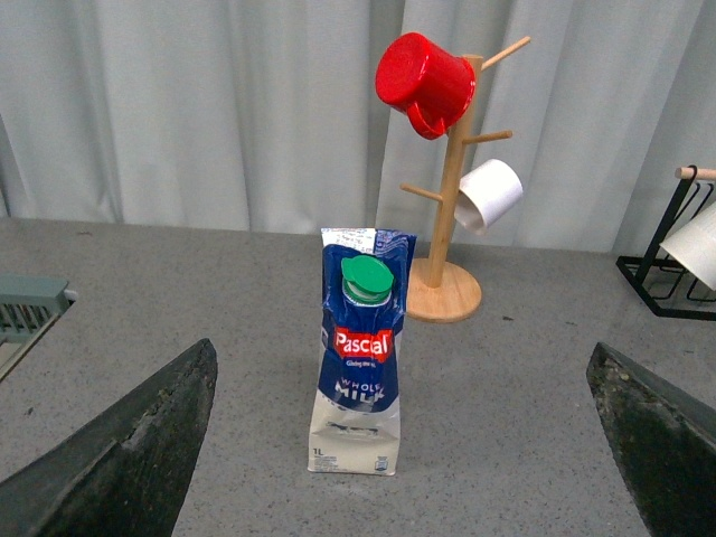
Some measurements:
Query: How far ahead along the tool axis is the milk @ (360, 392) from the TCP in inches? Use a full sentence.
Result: The milk lies ahead of the gripper tips, along the gripper axis, by 5.3 inches.
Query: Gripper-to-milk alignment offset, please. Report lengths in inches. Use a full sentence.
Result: Getting the TCP in line with the milk takes 0.3 inches left and 5.6 inches down.
